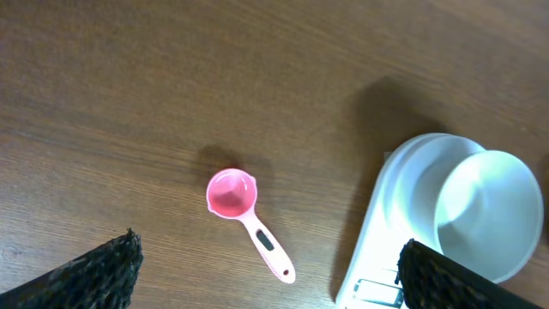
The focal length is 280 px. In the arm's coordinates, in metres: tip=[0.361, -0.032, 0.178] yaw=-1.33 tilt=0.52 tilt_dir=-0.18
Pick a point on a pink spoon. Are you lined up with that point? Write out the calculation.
Pink spoon: at (232, 192)
Going straight down, the gripper lands at: (230, 192)
Offset right in the picture ≈ 0.002 m
Offset up in the picture ≈ -0.001 m
Picture right, in the arm's axes = (cos(yaw), sin(yaw)) = (cos(-1.33), sin(-1.33)) = (0.238, -0.971)
Picture up, in the arm's axes = (-sin(yaw), cos(yaw)) = (0.971, 0.238)
Move = offset right × picture right + offset up × picture up = 0.002 × (0.238, -0.971) + (-0.001) × (0.971, 0.238) = (0.000, -0.002) m
Goal = tip + move = (0.361, -0.032) + (0.000, -0.002) = (0.361, -0.034) m
Distance to move = √(0.000² + (-0.002)²) = 0.002 m
Lined up (within 0.02 m)? 0.002 < 0.02, so yes
